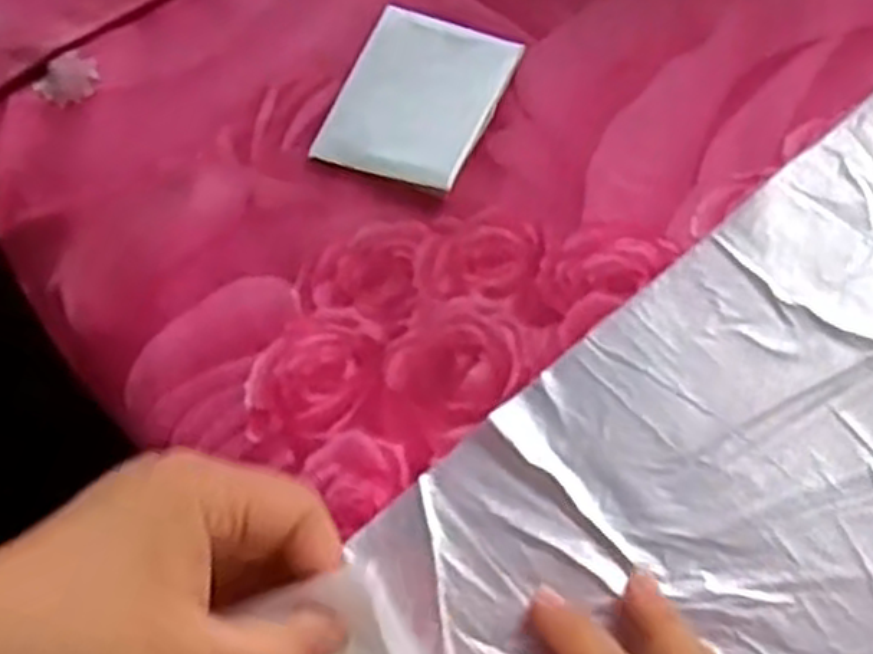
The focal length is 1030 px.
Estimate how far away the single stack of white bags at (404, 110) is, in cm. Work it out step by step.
Opposite edges: (457, 24), (380, 177)
Physical size: about 7.3 cm
Size in pixels = sqrt((457 - 380)^2 + (177 - 24)^2) = 171 px
Distance = focal length * physical size / size in pixels = 1030 * 7.3 / 171 = 44.0 cm
